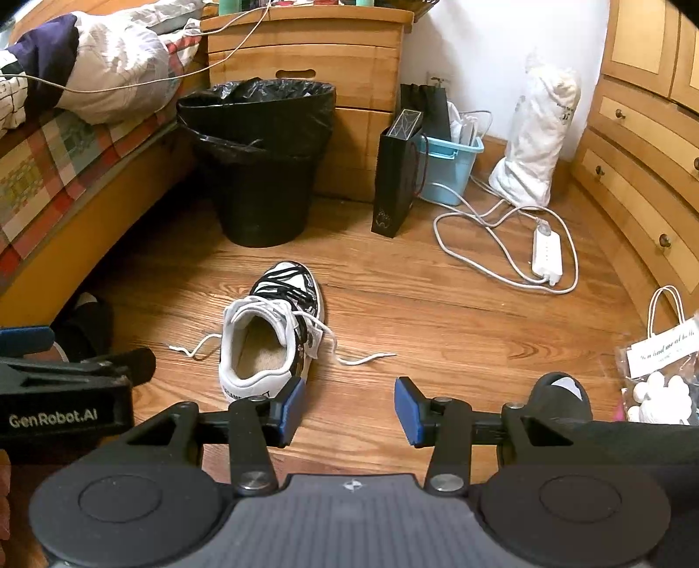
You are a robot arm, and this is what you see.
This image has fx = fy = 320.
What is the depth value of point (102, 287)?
Around 51.6 centimetres
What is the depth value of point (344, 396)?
Around 41.5 centimetres
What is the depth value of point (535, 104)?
Around 63.3 centimetres
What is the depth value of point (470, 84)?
Around 78.8 centimetres
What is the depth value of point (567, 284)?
Around 61.4 centimetres
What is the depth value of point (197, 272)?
Around 55.9 centimetres
